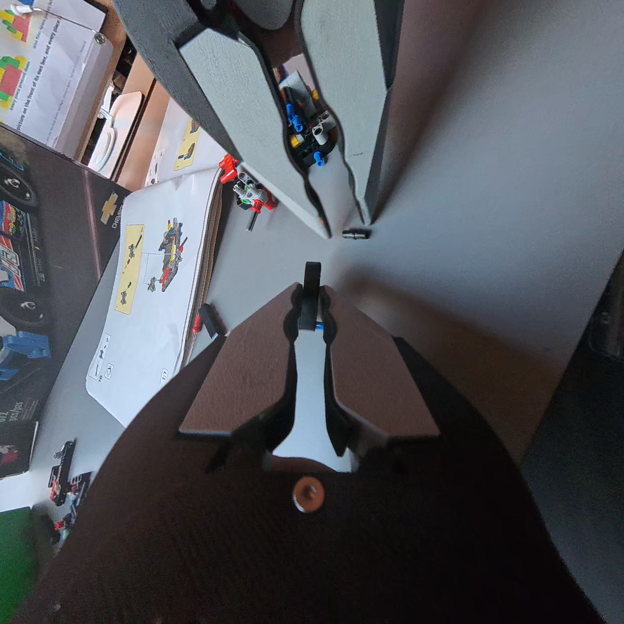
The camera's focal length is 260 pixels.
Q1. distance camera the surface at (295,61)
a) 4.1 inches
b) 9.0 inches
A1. b

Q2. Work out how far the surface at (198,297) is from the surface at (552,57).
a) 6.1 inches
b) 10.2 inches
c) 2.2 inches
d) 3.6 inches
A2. b

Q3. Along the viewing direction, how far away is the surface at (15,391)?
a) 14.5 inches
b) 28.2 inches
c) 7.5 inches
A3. a

